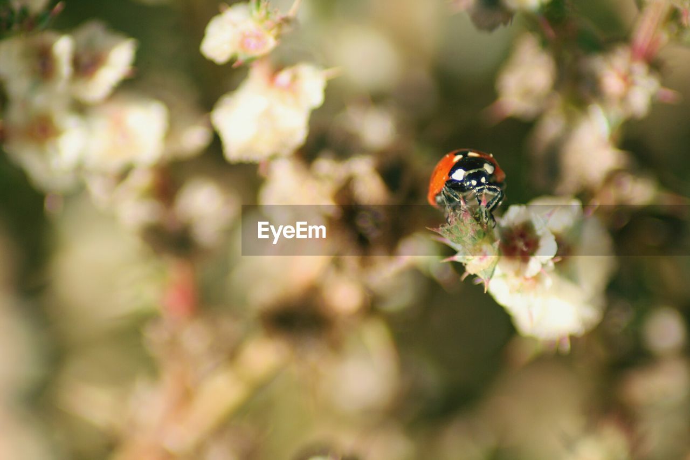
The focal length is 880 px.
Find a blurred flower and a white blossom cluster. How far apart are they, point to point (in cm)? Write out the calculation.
Blurred flower: at (269, 112), depth ≈ 6.8 cm
White blossom cluster: at (540, 265), depth ≈ 6.3 cm
Difference across the image ≈ 2.3 cm
Depth difference = 6.8 - 6.3 = 0.5 cm
Total distance = √(difference across the image² + depth difference²) = √(2.3² + 0.5²) = 2.4 cm
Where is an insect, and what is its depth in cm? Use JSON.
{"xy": [467, 181], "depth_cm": 6.4}
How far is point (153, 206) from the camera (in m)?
0.082
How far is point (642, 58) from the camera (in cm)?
7.0
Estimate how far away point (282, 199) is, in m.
0.076
